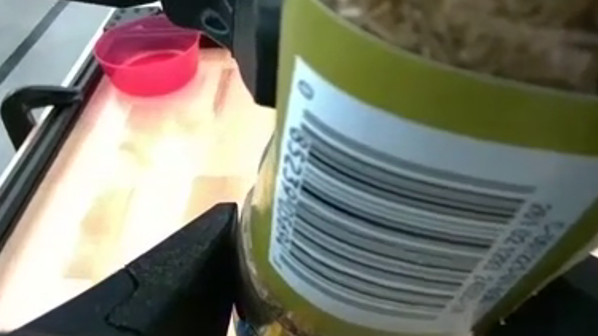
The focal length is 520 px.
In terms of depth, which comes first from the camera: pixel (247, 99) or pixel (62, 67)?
pixel (247, 99)
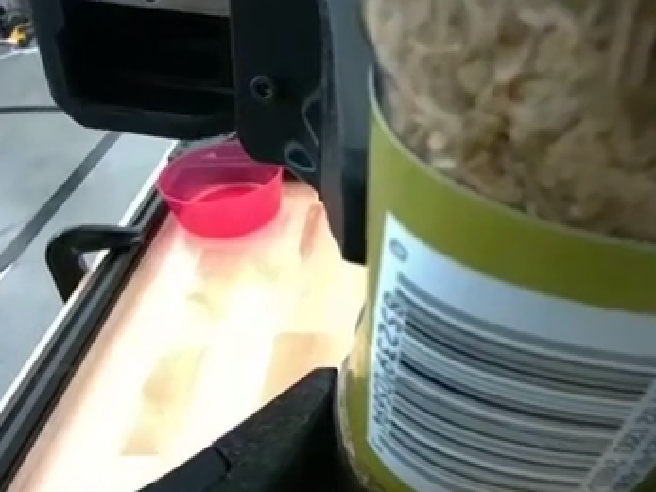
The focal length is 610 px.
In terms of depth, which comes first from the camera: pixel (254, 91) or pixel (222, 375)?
pixel (254, 91)
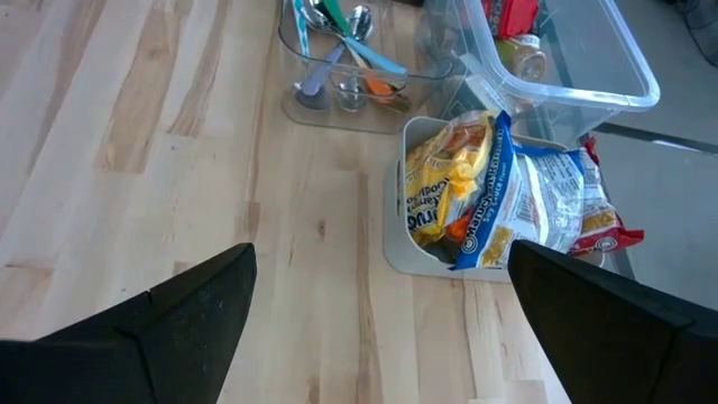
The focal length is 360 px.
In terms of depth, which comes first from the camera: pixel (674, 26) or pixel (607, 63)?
pixel (607, 63)
